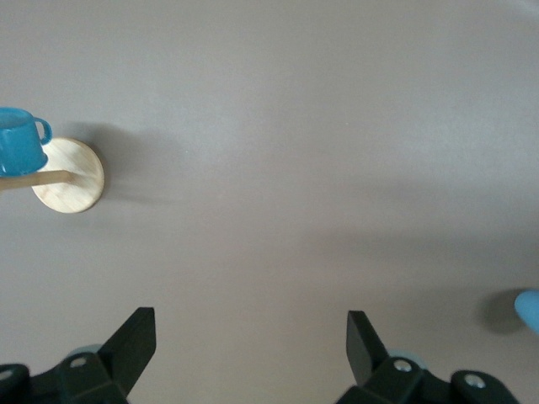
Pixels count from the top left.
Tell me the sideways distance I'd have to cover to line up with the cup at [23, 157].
Left: 322 mm.
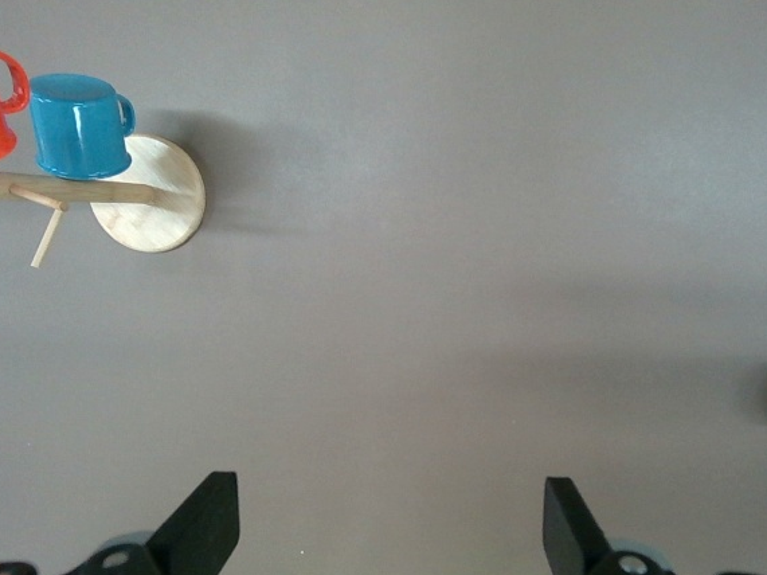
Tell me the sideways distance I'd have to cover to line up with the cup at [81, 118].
Left: 278 mm.
